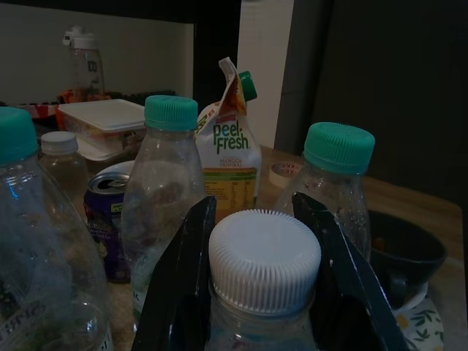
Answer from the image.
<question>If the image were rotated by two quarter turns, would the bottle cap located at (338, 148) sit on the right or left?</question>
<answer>Left</answer>
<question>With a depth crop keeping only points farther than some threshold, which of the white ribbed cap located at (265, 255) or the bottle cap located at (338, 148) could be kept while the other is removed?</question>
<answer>The bottle cap</answer>
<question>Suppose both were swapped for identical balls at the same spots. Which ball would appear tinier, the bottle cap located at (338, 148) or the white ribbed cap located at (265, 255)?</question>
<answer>The bottle cap</answer>
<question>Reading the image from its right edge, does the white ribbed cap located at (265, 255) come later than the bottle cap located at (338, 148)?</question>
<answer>Yes</answer>
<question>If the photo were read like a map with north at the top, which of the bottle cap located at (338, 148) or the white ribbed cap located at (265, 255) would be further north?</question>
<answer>The bottle cap</answer>
